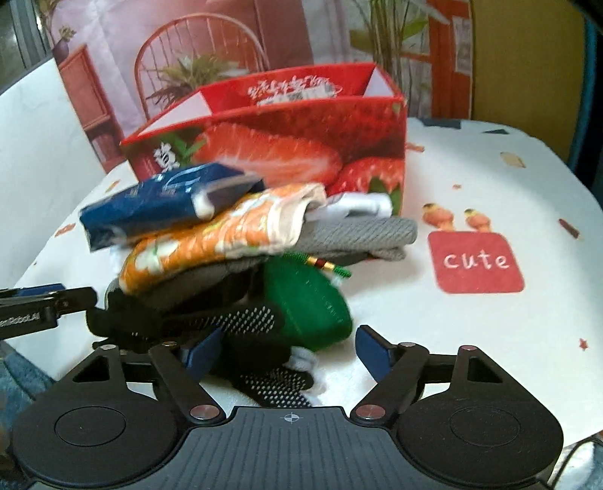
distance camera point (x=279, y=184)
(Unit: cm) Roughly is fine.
About 28 cm from the camera.
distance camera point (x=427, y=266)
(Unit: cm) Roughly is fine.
About 24 cm from the camera.
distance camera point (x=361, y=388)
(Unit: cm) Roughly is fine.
About 18 cm from the camera.
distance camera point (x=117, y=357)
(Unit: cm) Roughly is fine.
About 7 cm from the camera.
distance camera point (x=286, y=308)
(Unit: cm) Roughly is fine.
About 19 cm from the camera.
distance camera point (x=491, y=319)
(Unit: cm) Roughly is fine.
About 19 cm from the camera.
